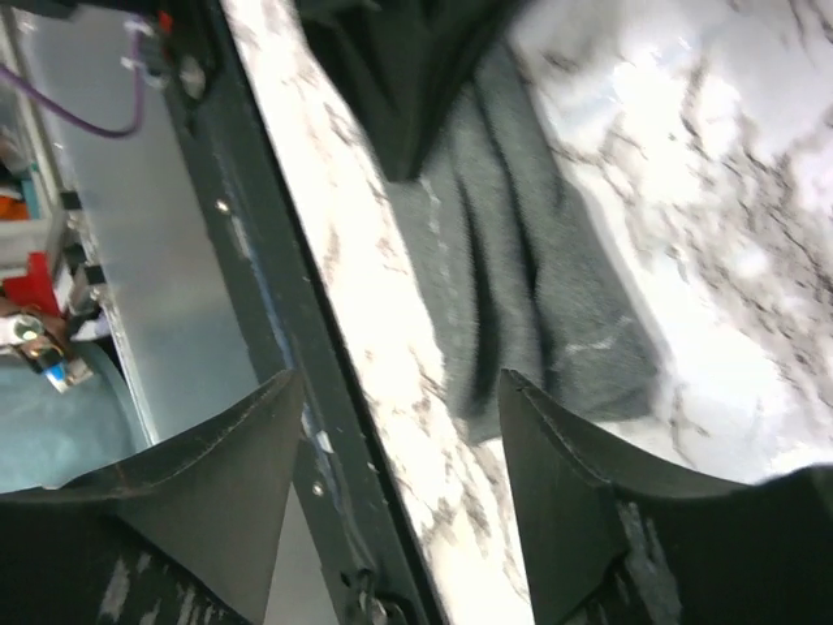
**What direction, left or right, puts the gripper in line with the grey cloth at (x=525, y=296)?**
right

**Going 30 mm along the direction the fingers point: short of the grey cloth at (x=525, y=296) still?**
yep

